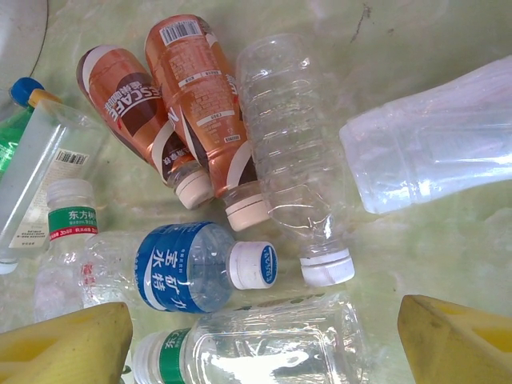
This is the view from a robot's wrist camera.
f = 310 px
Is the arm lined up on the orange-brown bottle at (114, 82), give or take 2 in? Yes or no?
no
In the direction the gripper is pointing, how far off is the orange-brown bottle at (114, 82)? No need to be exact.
The orange-brown bottle at (114, 82) is 20 cm ahead.
